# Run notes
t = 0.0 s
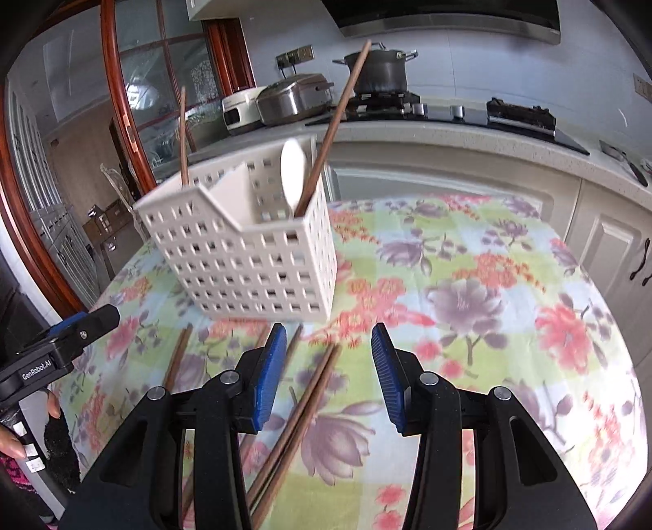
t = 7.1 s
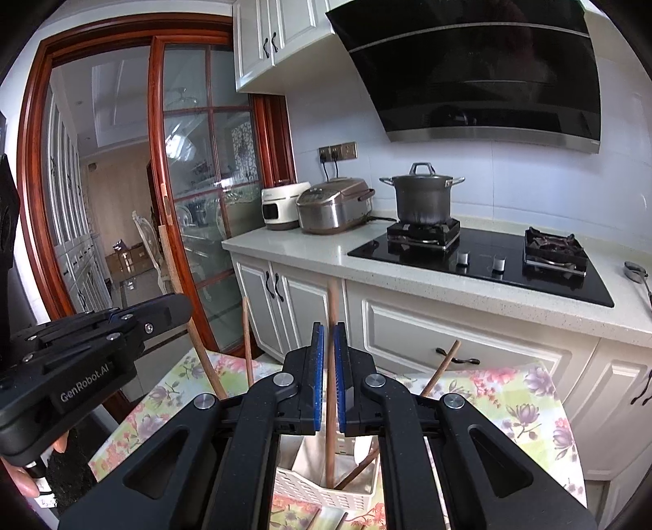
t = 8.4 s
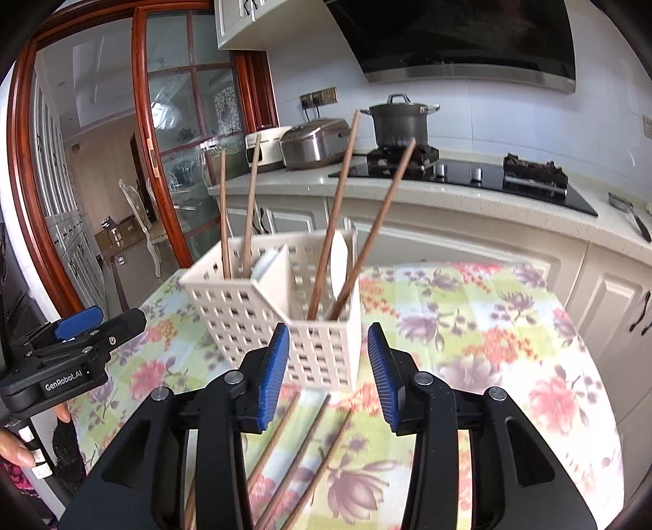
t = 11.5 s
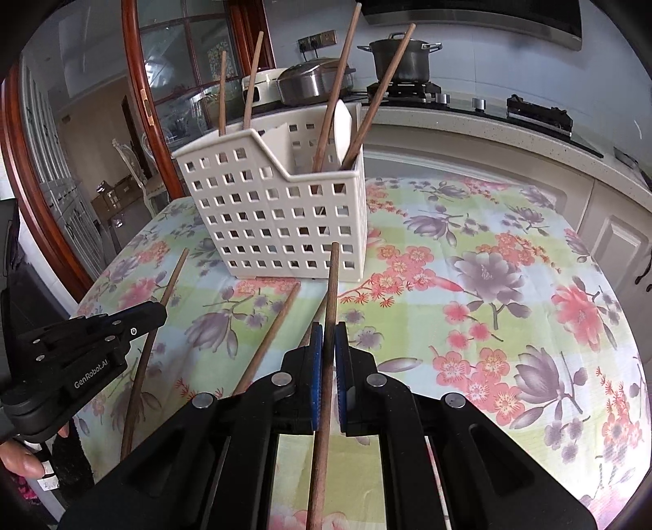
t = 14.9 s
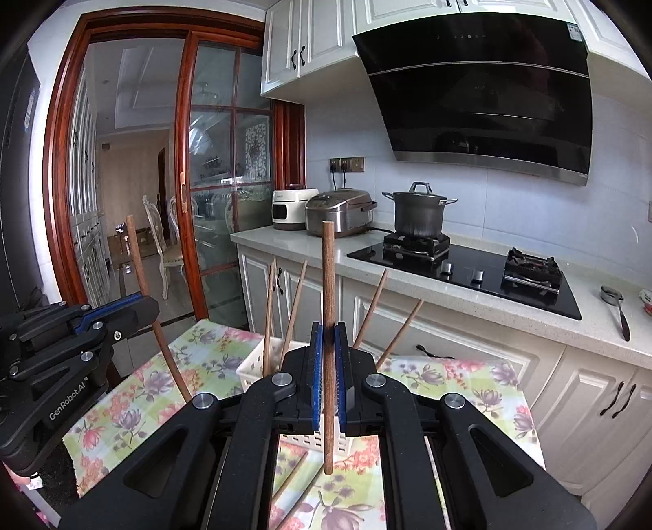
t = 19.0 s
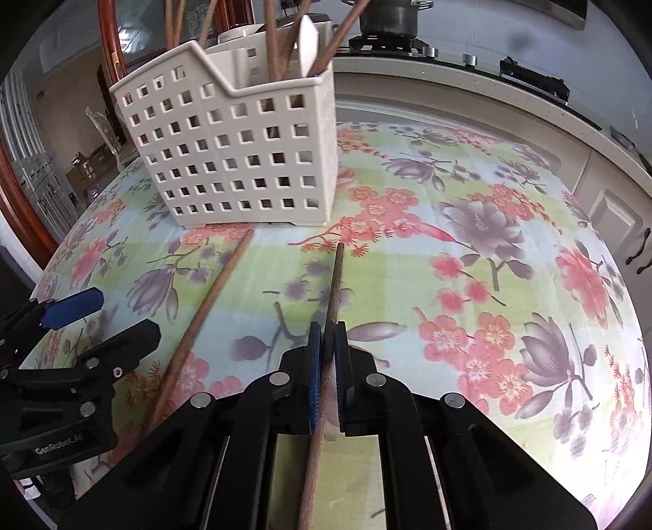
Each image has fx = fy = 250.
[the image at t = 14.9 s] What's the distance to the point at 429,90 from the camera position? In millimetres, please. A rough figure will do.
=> 726mm
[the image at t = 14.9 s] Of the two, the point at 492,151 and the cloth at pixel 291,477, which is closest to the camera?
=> the cloth at pixel 291,477
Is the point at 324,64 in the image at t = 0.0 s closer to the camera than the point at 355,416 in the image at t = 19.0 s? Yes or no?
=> no
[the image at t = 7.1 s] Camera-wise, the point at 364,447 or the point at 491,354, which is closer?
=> the point at 364,447
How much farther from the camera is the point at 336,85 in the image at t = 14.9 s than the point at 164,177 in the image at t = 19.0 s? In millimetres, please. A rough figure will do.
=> 937mm
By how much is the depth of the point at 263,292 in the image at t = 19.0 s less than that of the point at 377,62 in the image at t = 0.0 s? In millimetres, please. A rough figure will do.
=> 409mm
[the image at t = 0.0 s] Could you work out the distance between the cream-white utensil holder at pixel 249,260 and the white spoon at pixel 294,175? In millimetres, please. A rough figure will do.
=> 74mm
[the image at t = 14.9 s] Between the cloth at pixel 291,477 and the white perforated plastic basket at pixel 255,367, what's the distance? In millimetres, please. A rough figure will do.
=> 170mm
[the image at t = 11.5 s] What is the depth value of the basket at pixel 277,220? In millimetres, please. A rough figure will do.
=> 197mm
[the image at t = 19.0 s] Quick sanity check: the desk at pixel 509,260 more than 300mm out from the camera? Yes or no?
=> no
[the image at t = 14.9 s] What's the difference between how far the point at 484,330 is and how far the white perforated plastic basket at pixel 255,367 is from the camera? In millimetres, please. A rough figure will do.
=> 242mm
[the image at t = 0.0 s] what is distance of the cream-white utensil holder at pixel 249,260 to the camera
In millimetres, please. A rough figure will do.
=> 186mm
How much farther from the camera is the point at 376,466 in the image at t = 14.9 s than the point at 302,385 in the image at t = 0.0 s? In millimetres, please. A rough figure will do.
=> 87mm
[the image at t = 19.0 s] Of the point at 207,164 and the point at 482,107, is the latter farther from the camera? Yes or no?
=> yes
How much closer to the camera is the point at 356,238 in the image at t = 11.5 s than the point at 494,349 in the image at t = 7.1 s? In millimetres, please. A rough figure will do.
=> 299mm
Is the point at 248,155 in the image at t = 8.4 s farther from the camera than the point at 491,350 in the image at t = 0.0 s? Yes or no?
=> yes
